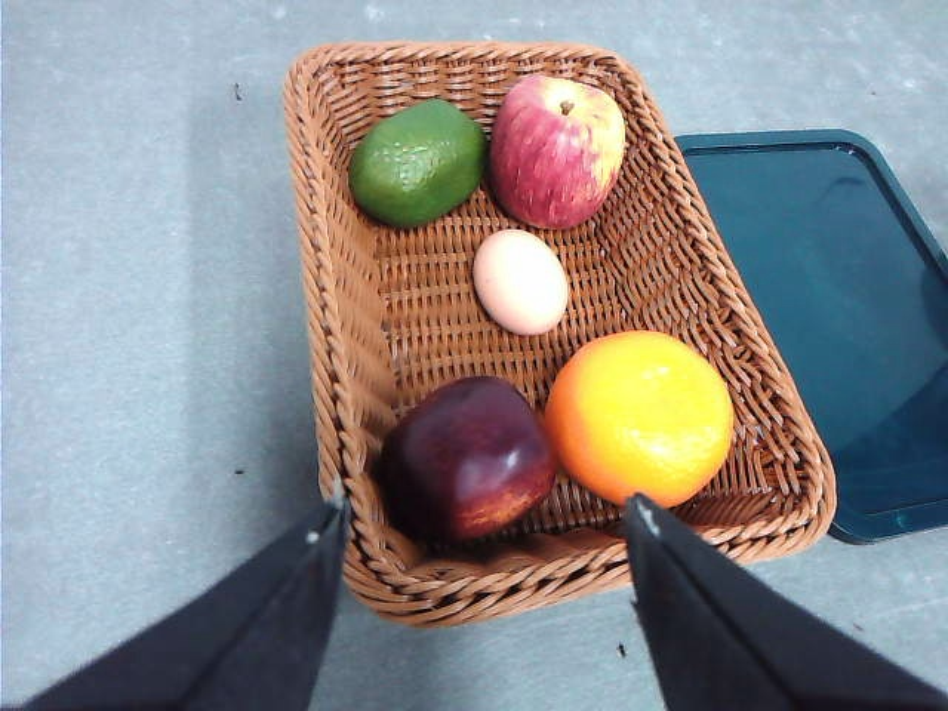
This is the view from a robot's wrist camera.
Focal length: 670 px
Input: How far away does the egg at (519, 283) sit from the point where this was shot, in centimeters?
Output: Close to 31.9 centimeters.
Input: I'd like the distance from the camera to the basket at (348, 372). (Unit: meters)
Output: Looks like 0.265 meters.
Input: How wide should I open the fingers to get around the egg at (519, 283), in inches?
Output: 1.8 inches wide.
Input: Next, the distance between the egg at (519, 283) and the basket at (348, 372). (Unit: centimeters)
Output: Close to 9.7 centimeters.
